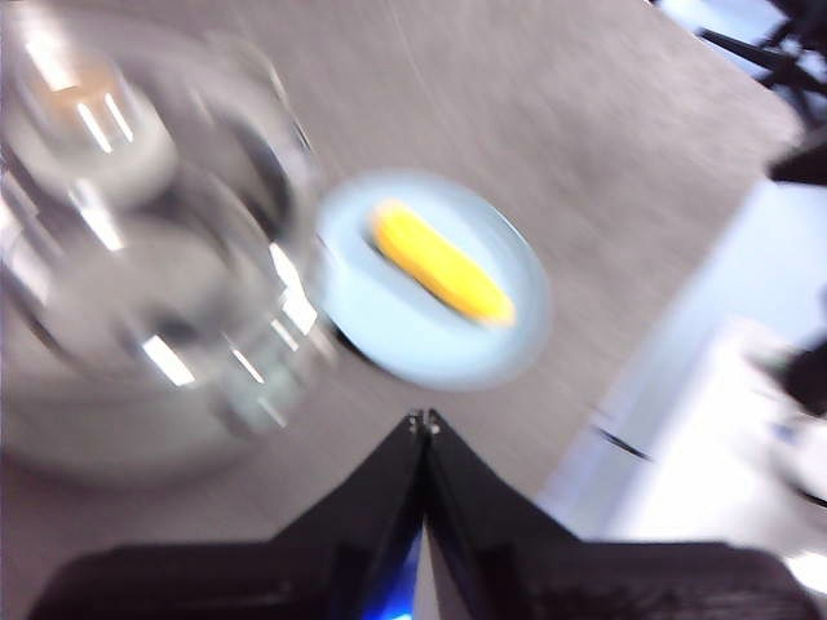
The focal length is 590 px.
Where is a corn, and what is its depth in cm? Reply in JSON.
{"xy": [439, 265], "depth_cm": 49.1}
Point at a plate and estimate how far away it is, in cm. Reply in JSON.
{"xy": [375, 323], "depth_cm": 47.8}
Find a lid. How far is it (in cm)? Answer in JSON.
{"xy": [142, 246], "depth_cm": 43.9}
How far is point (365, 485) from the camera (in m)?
0.09
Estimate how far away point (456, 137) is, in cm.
61.8
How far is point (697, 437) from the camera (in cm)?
49.5
